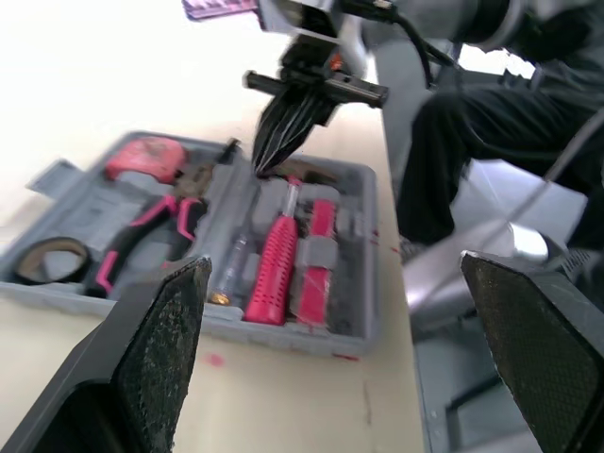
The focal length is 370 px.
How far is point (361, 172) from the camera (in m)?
0.346
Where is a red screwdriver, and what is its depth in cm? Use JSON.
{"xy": [269, 296], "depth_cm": 22.7}
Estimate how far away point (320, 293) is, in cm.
23.7
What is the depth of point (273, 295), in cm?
22.9
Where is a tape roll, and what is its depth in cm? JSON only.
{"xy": [28, 266], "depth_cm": 23.0}
